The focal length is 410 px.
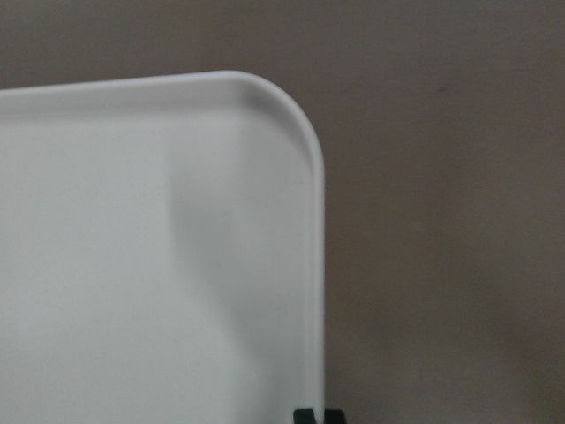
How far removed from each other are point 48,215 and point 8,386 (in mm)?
86

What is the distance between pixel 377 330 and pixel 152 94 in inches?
8.77

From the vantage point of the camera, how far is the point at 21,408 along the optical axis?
200mm

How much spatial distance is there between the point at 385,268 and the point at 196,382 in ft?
0.527

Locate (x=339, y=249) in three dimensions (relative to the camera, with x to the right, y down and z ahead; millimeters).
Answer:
(41, 29, 300)

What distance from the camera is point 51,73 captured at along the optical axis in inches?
13.84

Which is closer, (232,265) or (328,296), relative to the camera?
(232,265)

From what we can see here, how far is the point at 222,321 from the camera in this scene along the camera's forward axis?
7.29 inches

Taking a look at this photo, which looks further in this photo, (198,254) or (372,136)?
(372,136)

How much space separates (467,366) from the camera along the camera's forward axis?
28.6 centimetres

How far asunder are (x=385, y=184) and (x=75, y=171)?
0.192 metres

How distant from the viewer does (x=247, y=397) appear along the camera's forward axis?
179mm

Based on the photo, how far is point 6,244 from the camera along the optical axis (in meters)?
0.201

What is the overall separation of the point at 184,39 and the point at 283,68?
8.3 cm

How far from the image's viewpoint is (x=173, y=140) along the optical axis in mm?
195

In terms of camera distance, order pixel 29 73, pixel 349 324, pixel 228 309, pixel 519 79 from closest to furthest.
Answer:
pixel 228 309
pixel 519 79
pixel 349 324
pixel 29 73

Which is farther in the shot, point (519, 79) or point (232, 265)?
point (519, 79)

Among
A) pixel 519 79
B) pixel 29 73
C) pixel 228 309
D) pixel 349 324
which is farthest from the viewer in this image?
pixel 29 73

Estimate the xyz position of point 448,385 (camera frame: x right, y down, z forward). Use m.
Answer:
(0.119, 0.125, 0.292)

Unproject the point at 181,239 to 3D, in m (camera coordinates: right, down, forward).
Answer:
(-0.048, 0.014, 0.192)

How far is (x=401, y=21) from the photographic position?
0.866ft

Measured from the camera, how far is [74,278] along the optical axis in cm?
19.4

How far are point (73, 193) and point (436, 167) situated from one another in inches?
8.56
